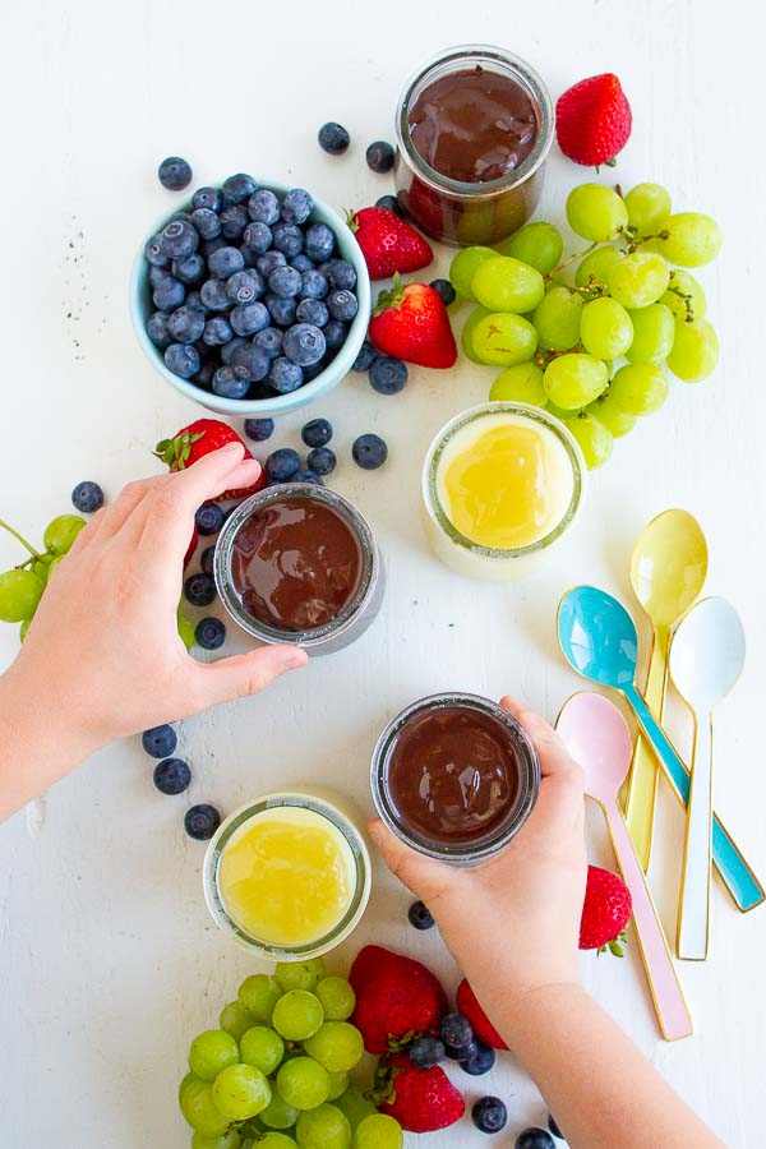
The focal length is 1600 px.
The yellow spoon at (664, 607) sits 654 mm from the camera.
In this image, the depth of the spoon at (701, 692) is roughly 649 mm.
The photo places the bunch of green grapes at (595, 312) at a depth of 611 mm.
